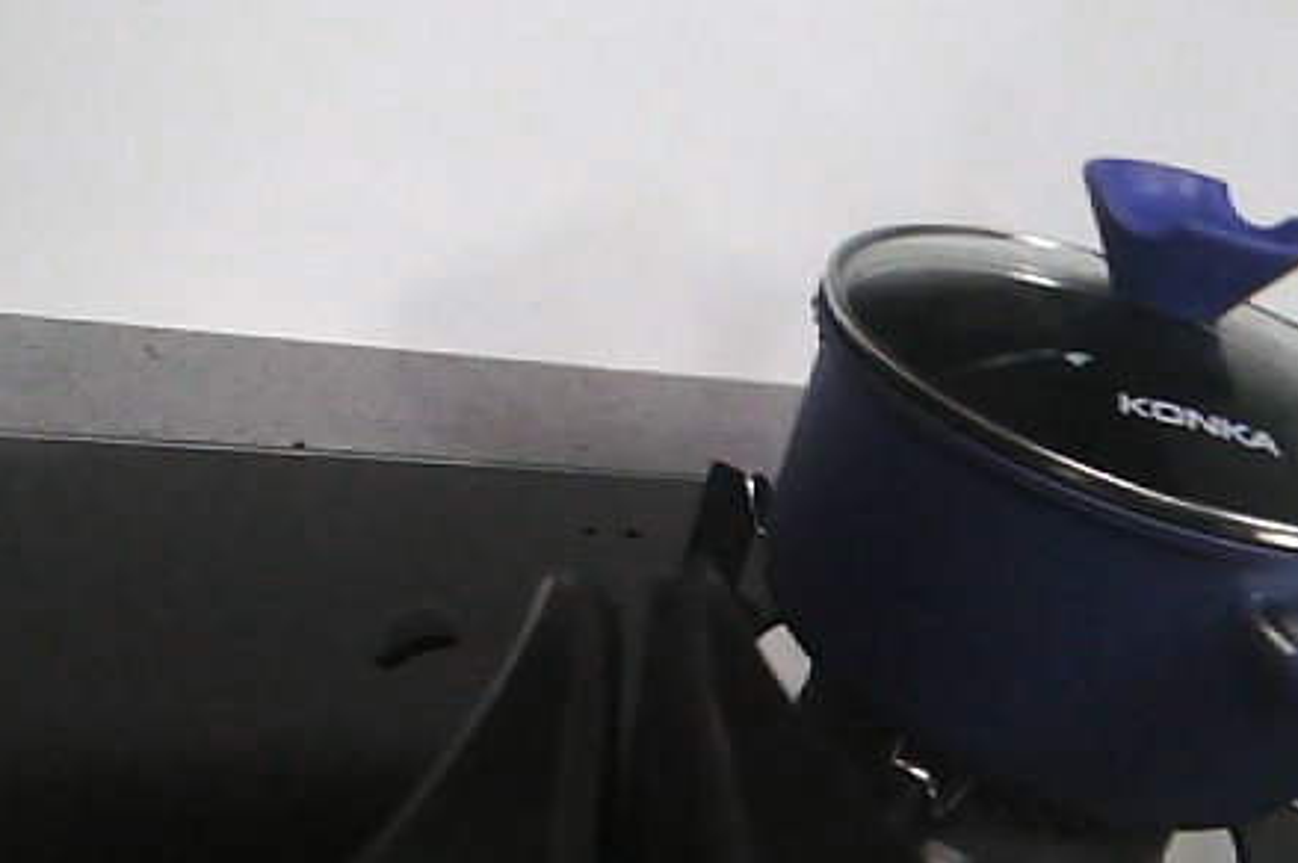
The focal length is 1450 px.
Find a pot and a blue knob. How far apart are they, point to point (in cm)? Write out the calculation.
Pot: pixel (1113, 530), depth: about 30.6 cm
Blue knob: pixel (1190, 258), depth: about 34.3 cm
Offset across the image: about 6.4 cm
Depth offset = 34.3 - 30.6 = 3.7 cm
Straight-line distance = sqrt(offset across the image^2 + depth offset^2) = sqrt(6.4^2 + 3.7^2) = 7.4 cm
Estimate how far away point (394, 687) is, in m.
0.423
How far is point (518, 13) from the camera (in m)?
0.567
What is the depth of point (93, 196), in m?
0.557
